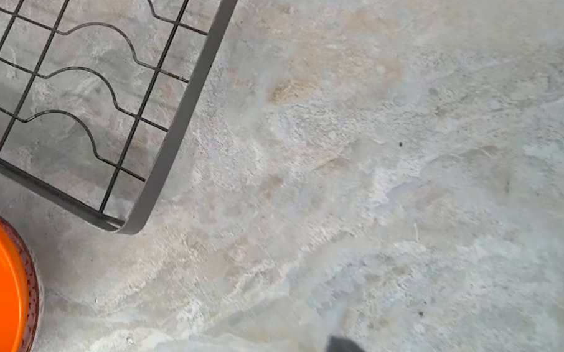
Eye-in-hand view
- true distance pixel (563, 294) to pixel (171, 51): 27.3 cm
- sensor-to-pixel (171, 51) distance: 30.6 cm
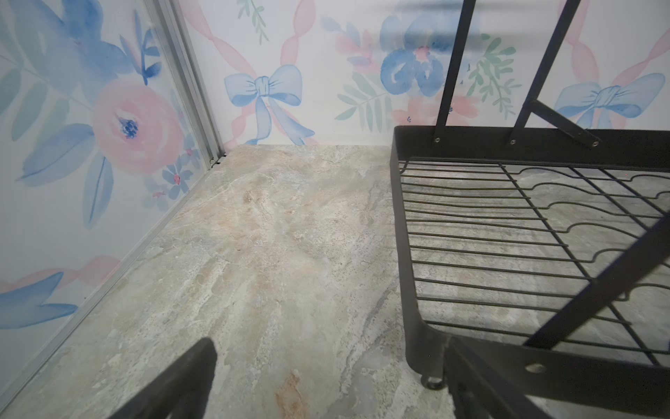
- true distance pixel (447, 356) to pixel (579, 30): 50.0 cm
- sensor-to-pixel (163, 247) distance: 26.9 cm
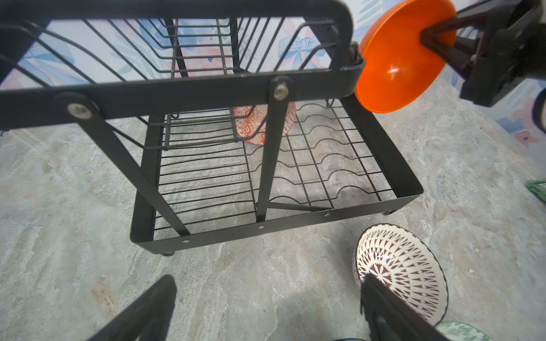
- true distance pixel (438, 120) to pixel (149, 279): 70.0 cm
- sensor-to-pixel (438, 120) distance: 49.3 cm
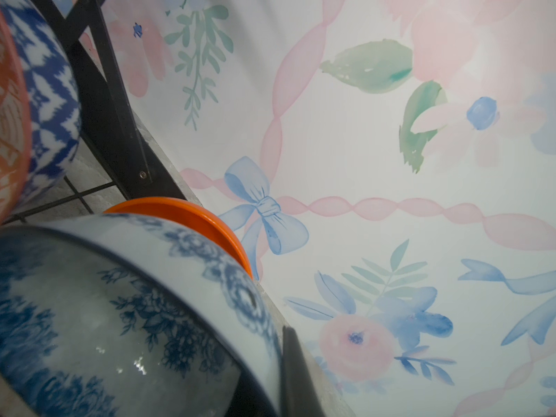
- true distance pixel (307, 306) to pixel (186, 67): 35.0 cm
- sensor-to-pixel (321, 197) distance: 30.3 cm
